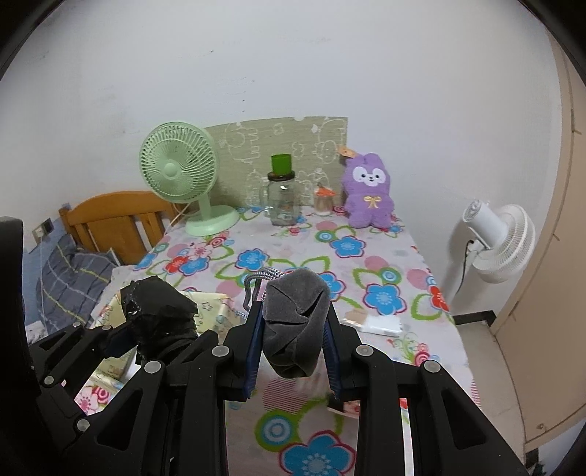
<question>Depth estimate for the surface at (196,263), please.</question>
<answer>493 mm</answer>
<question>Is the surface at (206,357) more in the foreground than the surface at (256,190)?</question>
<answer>Yes</answer>
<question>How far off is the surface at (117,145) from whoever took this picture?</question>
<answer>619 mm</answer>
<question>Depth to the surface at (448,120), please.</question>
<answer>491 mm</answer>
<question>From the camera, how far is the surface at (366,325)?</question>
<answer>314 mm</answer>
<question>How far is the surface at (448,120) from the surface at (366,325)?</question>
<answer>674 mm</answer>
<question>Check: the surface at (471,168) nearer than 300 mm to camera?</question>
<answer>No</answer>
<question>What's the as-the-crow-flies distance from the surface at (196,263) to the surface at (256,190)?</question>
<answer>333 mm</answer>
